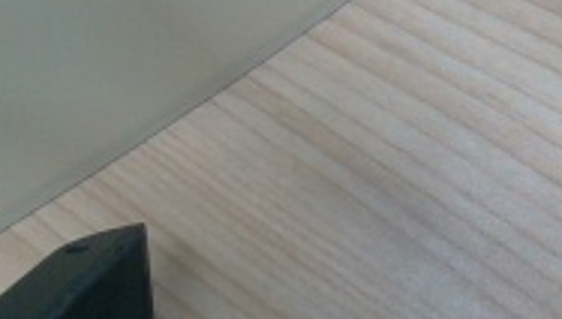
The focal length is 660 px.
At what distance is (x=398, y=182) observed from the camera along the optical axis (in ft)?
0.374

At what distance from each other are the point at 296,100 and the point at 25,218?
2.06 inches

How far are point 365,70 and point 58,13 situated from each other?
5.7 cm

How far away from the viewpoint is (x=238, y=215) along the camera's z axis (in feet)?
0.374

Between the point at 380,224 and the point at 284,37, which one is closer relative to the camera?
the point at 380,224

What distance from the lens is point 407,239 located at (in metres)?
0.108

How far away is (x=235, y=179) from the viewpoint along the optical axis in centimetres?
11.8

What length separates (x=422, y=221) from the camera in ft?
0.359

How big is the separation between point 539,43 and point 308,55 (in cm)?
4.6

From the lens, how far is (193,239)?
11.2cm

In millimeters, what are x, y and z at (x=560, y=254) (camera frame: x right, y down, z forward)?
(46, 16, 103)

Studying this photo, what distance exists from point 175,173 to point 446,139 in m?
0.049

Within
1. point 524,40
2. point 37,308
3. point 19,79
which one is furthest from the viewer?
point 524,40

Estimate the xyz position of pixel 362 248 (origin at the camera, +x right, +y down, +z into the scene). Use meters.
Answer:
(0.014, 0.015, 0.108)

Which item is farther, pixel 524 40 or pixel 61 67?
pixel 524 40

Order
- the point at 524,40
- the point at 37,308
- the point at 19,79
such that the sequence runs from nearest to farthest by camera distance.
the point at 37,308 < the point at 19,79 < the point at 524,40

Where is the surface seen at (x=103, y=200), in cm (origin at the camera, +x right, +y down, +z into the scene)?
(-3.1, 0.7, 11.9)

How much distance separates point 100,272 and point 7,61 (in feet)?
0.123

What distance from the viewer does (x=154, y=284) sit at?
0.356ft

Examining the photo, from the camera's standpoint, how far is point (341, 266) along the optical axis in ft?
0.349

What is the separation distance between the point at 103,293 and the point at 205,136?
52 millimetres

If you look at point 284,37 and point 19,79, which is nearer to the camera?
point 19,79

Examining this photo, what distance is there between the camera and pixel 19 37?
0.096 metres
